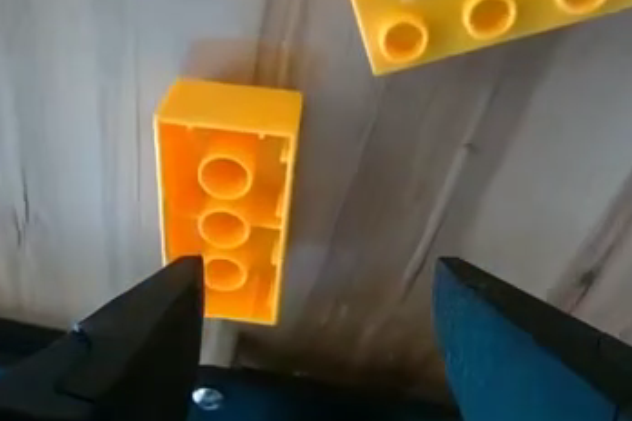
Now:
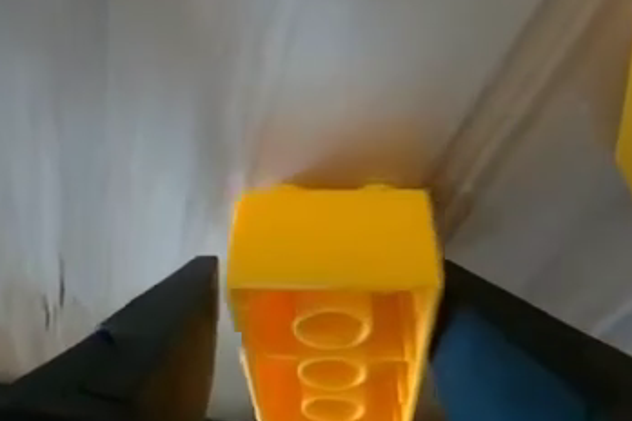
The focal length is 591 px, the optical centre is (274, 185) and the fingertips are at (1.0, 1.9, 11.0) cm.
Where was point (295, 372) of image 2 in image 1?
[197, 226]
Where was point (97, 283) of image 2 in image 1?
[51, 199]
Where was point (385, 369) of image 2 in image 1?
[262, 232]
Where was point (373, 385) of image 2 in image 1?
[253, 248]
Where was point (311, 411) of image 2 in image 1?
[209, 274]
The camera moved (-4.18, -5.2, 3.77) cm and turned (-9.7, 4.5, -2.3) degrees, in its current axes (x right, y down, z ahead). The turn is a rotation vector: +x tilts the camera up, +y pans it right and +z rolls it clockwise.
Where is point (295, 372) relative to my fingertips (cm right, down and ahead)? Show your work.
Match in image 1: (197, 226)
Lens distortion: small
Without the rotation = (197, 226) rotated by (9.7, -4.5, 2.3) degrees = (149, 121)
Shift in y = 121 - 372 = -251 px
Pixels from centre = 121 - 185 = -64 px
Depth = (focal length · move down - pixels from centre · move ahead) / shift = (591 · (-5.2) - (-64) · 3.77) / (-251) = (-3073.2 - (-241.28)) / (-251) = -2831.92 / (-251) = 11.3 cm
Right of the camera = (x - centre x) · depth / focal length = (295 - 274) · 11.3 / 591 = 0.4 cm
Down from the camera = (y - centre y) · depth / focal length = (372 - 185) · 11.3 / 591 = 3.6 cm
From the fingertips = (right, down, depth) - fingertips = (0.4, 3.6, 11.3) - (1.0, 1.9, 11.0) = (-0.6, 1.7, 0.3) cm
Between the fingers? maybe
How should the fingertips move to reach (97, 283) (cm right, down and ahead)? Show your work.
Match in image 1: (51, 199)
Lens distortion: small
Without the rotation = (51, 199) rotated by (9.7, -4.5, 2.3) degrees = (-5, 87)
Shift in y = 87 - 283 = -196 px
Pixels from centre = 87 - 185 = -98 px
Depth = (focal length · move down - pixels from centre · move ahead) / shift = (591 · (-5.2) - (-98) · 3.77) / (-196) = (-3073.2 - (-369.46)) / (-196) = -2703.74 / (-196) = 13.8 cm
Right of the camera = (x - centre x) · depth / focal length = (97 - 274) · 13.8 / 591 = -4.1 cm
Down from the camera = (y - centre y) · depth / focal length = (283 - 185) · 13.8 / 591 = 2.3 cm
From the fingertips = (right, down, depth) - fingertips = (-4.1, 2.3, 13.8) - (1.0, 1.9, 11.0) = (-5.1, 0.4, 2.8) cm
Between the fingers? no
